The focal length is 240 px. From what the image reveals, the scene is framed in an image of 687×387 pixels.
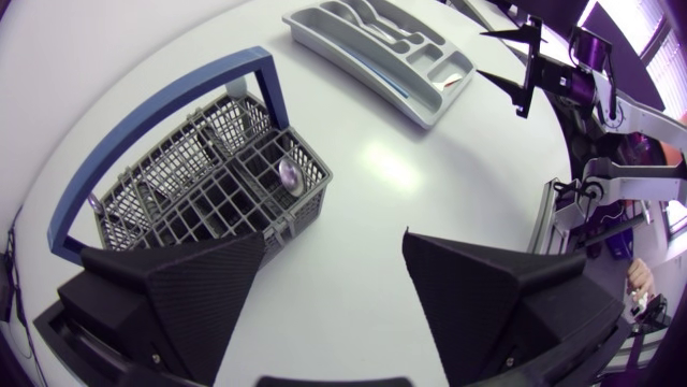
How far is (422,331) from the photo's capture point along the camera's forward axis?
10.08 inches

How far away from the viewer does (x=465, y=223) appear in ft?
1.07

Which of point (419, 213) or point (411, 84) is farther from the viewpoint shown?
point (411, 84)

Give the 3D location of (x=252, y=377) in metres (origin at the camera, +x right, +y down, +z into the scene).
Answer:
(-0.099, 0.249, 0.210)

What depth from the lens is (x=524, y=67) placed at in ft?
1.93

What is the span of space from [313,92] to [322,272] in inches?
11.21

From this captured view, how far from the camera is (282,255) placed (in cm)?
28.4

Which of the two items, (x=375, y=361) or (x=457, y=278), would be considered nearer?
(x=457, y=278)

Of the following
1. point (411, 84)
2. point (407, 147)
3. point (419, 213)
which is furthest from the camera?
point (411, 84)

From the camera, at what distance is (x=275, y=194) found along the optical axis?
0.640 feet

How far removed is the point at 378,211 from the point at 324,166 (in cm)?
14.4

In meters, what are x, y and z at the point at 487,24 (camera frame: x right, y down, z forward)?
(0.640, -0.625, 0.712)

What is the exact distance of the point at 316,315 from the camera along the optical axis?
0.26 m

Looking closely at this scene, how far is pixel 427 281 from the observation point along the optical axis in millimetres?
82

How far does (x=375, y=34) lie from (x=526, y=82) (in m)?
0.33

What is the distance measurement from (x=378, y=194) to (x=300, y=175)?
6.71 inches

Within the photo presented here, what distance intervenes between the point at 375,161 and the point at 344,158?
0.152ft

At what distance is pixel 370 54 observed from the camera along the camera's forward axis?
0.43m

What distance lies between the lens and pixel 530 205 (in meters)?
0.35

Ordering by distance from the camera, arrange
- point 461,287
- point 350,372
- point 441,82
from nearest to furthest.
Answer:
point 461,287 → point 350,372 → point 441,82

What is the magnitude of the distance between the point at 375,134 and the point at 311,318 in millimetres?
279

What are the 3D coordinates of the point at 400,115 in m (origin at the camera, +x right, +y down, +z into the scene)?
(0.116, -0.102, 0.398)

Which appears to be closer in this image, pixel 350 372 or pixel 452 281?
pixel 452 281
